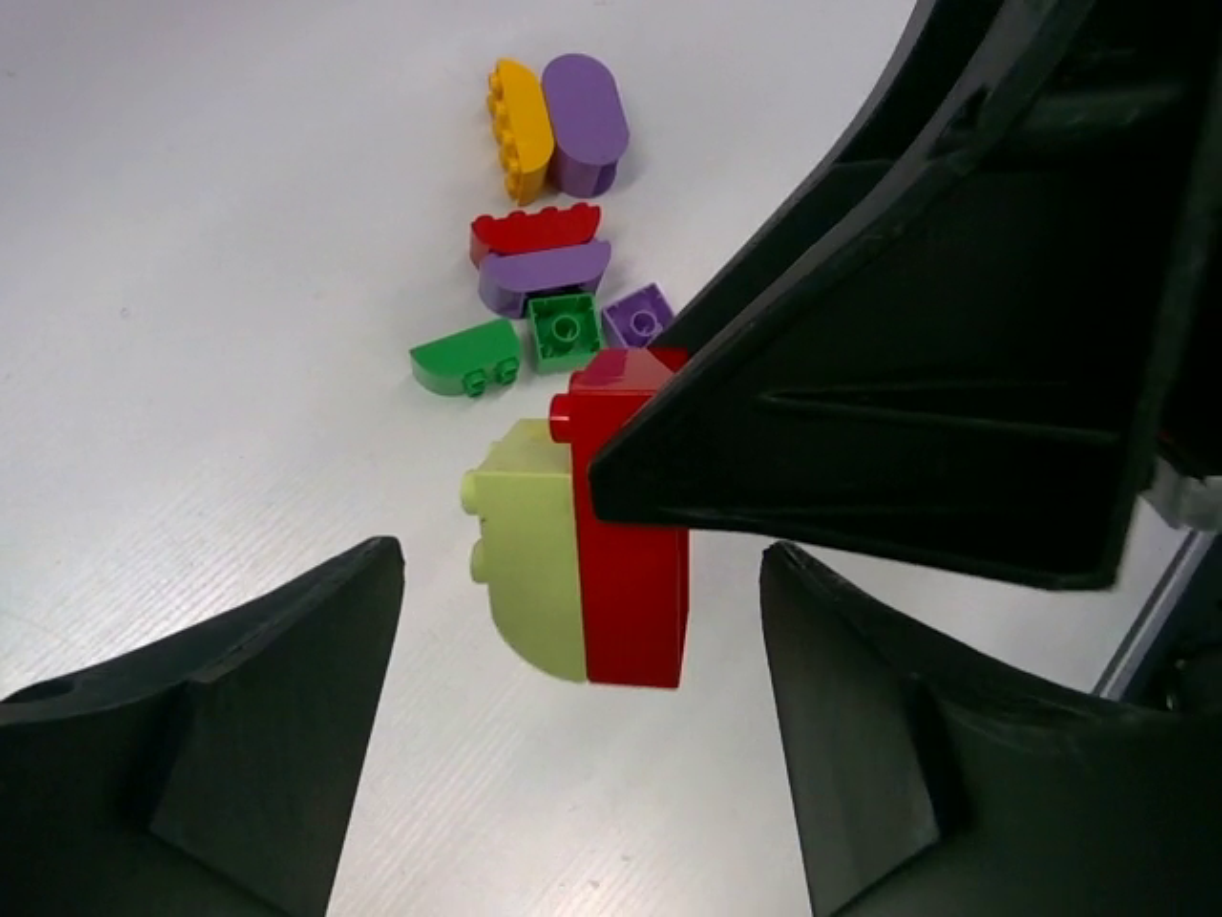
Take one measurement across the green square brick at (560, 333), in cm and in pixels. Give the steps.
Actual span ≈ 3.4 cm
Edge pixels: (533, 338), (600, 327)
Span in pixels = √((600 − 533)² + (338 − 327)²) = 68 px
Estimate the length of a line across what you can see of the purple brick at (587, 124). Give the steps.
Actual span ≈ 3.7 cm
Edge pixels: (553, 128), (625, 121)
Span in pixels = √((625 − 553)² + (128 − 121)²) = 72 px
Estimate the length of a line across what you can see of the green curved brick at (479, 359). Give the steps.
Actual span ≈ 4.8 cm
Edge pixels: (419, 380), (521, 346)
Span in pixels = √((521 − 419)² + (380 − 346)²) = 108 px
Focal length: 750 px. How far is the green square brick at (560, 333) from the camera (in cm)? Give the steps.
Distance = focal length × actual span ÷ span in pixels = 750 × 3.4 ÷ 68 = 37.5 cm
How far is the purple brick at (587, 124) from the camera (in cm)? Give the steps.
Distance = focal length × actual span ÷ span in pixels = 750 × 3.7 ÷ 72 = 38.5 cm
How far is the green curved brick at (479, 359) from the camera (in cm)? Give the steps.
Distance = focal length × actual span ÷ span in pixels = 750 × 4.8 ÷ 108 = 33.3 cm
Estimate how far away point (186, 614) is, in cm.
31.8
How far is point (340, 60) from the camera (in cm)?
38.3
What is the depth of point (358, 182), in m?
0.37
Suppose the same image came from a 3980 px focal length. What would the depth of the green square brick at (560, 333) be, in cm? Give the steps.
Distance = focal length × actual span ÷ span in pixels = 3980 × 3.4 ÷ 68 = 199.0 cm
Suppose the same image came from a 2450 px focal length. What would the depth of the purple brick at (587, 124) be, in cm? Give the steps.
Distance = focal length × actual span ÷ span in pixels = 2450 × 3.7 ÷ 72 = 125.9 cm
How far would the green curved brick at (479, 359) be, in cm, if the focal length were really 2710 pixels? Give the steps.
Distance = focal length × actual span ÷ span in pixels = 2710 × 4.8 ÷ 108 = 120.4 cm
